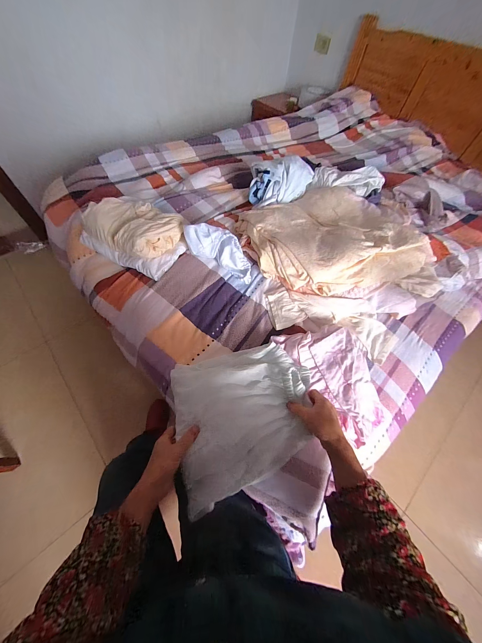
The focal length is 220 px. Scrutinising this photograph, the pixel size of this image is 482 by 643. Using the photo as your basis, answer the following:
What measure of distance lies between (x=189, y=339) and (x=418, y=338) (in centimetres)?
67.8

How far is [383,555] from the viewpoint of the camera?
0.283m

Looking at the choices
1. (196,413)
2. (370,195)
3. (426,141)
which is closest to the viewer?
(196,413)

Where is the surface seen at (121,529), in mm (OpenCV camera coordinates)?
(-161, 279, 301)

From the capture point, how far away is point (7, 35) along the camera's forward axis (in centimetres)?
102.3

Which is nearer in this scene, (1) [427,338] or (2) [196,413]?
(2) [196,413]

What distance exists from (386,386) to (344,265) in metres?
0.341

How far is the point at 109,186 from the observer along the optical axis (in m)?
0.908

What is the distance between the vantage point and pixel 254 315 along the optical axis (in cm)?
63.4

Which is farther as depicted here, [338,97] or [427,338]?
[338,97]

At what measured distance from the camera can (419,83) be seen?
1.242m

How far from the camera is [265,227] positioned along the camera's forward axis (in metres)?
0.697

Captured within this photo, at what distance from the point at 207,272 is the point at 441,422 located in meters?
1.221

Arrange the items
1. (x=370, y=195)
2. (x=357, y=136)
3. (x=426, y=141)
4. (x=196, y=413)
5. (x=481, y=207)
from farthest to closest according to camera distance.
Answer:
1. (x=357, y=136)
2. (x=426, y=141)
3. (x=481, y=207)
4. (x=370, y=195)
5. (x=196, y=413)

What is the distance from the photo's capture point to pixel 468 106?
44.97 inches

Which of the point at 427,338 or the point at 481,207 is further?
the point at 481,207

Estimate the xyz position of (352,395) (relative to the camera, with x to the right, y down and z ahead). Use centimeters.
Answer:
(25.8, 17.2, 51.9)

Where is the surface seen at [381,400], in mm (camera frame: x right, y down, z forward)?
(359, 203, 574)

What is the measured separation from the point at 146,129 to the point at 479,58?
6.099 feet

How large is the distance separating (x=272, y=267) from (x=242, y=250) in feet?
0.445

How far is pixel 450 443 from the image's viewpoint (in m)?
0.984

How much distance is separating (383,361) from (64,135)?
6.587 ft

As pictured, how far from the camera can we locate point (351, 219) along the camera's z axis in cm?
78.3
